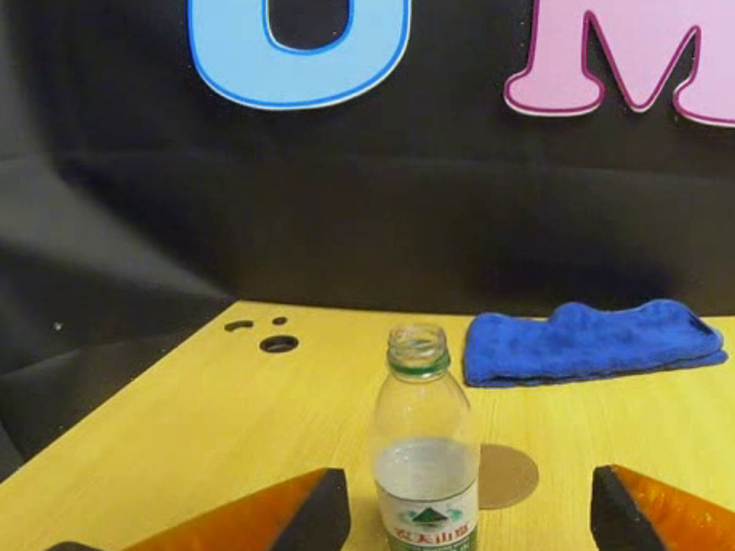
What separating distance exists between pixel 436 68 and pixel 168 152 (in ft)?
1.206

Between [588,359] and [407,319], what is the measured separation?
0.249 meters

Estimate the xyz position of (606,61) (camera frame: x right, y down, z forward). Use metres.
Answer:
(0.261, -0.275, 0.484)

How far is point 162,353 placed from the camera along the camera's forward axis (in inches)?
28.55

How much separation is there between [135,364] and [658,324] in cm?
74.3

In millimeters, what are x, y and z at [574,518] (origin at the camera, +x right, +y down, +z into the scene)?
(152, 223, 340)

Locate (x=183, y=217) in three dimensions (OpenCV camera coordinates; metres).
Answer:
(-0.258, -0.087, 0.675)

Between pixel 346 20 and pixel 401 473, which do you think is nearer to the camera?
pixel 401 473

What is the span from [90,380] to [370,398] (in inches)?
18.27

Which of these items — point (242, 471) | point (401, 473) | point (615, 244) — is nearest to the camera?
point (401, 473)

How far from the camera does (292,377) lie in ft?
1.874

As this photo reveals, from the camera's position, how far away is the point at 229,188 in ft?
2.111

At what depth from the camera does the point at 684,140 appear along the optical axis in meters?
0.503

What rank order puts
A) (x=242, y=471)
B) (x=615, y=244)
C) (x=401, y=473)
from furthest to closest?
(x=615, y=244) → (x=242, y=471) → (x=401, y=473)

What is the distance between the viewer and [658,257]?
1.901ft

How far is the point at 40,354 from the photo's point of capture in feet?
2.258

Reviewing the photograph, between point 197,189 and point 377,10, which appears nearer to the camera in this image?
point 377,10

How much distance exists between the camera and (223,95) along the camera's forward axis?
58.2cm

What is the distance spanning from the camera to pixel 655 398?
47.4 centimetres

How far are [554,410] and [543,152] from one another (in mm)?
328

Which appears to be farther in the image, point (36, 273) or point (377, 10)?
point (36, 273)

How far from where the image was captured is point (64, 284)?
68.4 cm

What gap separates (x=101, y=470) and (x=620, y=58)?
73.1 cm
